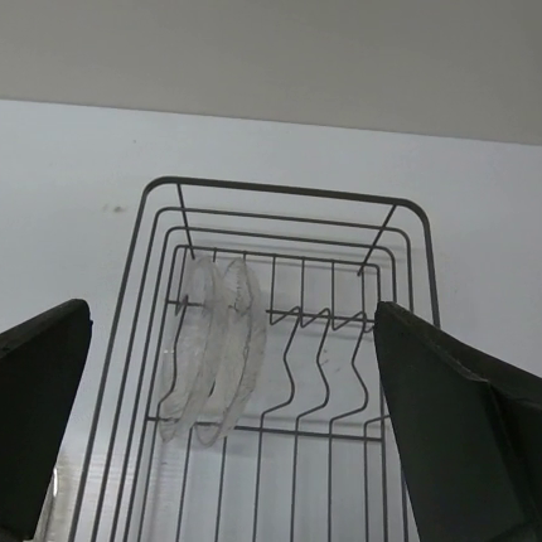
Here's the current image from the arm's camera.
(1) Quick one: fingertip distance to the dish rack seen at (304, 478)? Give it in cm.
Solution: 33.5
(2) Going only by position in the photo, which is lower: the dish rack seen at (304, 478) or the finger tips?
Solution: the dish rack seen at (304, 478)
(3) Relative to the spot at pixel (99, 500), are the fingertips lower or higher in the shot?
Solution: higher
